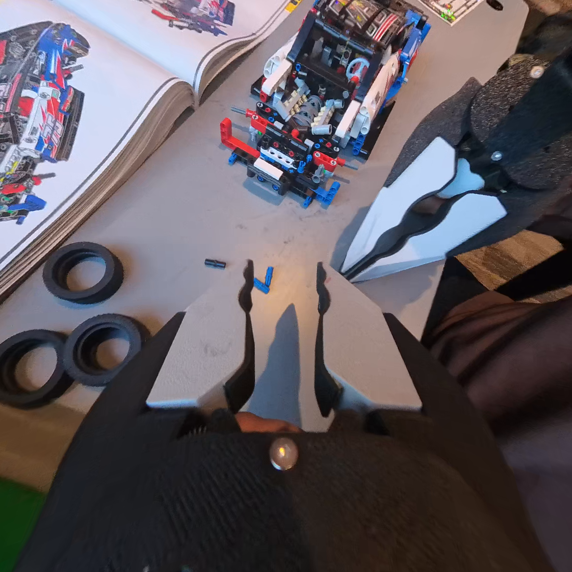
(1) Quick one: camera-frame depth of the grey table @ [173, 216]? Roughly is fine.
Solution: approx. 20 centimeters
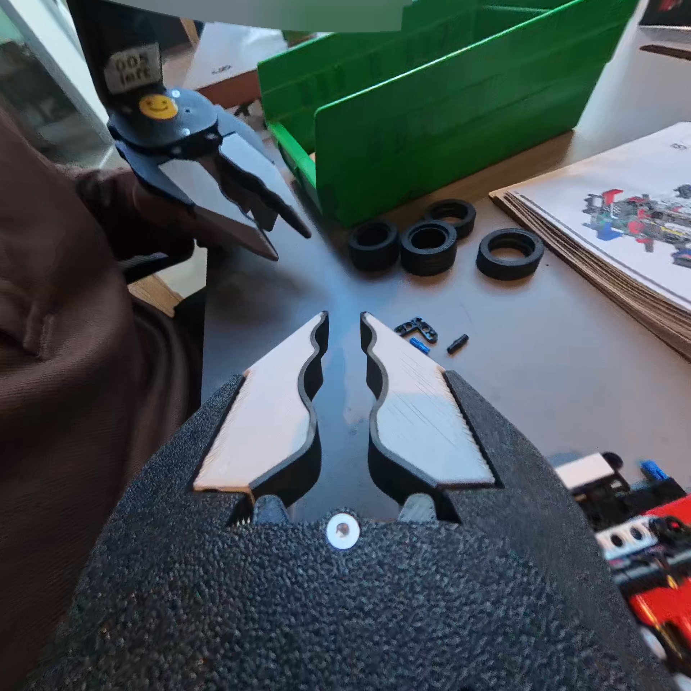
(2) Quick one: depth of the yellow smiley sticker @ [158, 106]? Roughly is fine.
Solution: approx. 22 centimeters
